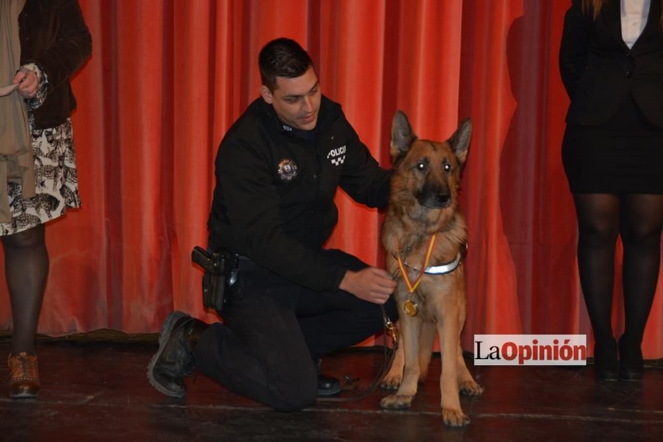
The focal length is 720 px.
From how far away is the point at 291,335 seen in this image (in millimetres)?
2816

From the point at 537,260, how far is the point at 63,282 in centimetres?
272

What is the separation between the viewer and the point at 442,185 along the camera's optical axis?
278cm

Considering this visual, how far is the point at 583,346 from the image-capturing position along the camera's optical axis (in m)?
3.74

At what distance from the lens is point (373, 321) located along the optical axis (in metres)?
3.06

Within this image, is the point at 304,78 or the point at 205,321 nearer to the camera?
the point at 304,78

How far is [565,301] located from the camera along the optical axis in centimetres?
392

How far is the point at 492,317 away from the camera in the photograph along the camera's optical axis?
3881mm

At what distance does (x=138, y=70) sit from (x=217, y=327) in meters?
1.88

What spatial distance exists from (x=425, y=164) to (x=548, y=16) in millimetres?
1532

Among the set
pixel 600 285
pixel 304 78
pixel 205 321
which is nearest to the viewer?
pixel 304 78

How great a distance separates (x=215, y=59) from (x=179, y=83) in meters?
0.27

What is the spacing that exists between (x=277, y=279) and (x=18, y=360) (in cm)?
113

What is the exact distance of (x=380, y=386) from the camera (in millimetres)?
3230

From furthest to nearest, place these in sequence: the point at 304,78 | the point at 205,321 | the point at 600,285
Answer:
the point at 205,321
the point at 600,285
the point at 304,78

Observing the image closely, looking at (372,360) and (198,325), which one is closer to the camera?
(198,325)

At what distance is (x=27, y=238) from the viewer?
299 cm

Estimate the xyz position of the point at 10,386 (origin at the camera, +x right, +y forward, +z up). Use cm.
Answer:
(-136, 306, -70)

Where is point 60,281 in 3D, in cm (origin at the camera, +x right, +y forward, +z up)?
(-159, 425, -35)

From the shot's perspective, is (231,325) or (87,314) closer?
(231,325)

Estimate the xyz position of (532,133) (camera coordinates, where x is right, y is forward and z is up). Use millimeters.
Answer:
(1078, 3877, 469)

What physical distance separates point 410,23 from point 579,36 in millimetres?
893

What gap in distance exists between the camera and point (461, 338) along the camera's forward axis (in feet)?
13.0
